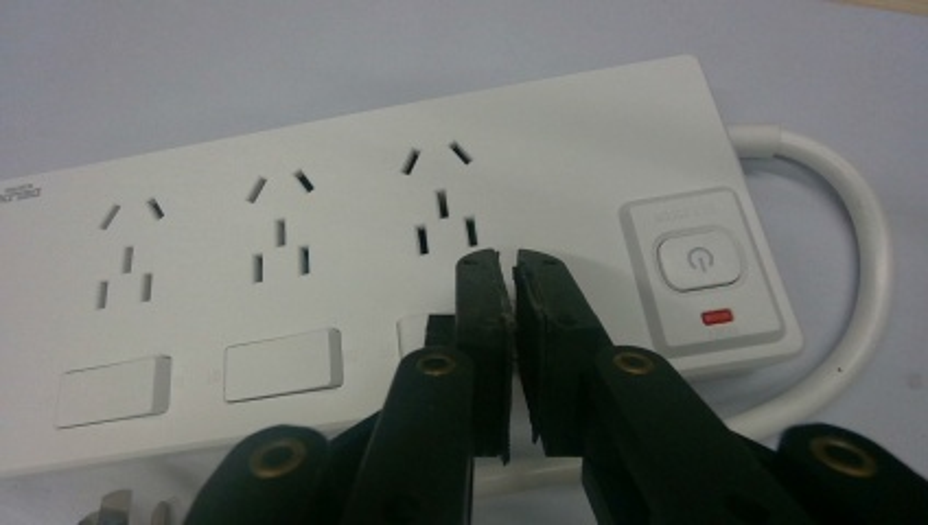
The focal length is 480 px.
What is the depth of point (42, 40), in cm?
19.7
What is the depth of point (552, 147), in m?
0.126
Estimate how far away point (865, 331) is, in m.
0.120
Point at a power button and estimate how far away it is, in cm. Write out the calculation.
Position in the image: (697, 257)
Endpoints: (662, 267), (739, 253)
Size in pixels = sqrt((739 - 662)**2 + (267 - 253)**2) = 78 px
True size ~ 1.8 cm
Distance from the camera = focal length * true size / size in pixels = 480 * 1.8 / 78 = 11.1 cm
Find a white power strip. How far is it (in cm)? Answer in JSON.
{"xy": [226, 267], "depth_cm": 12.6}
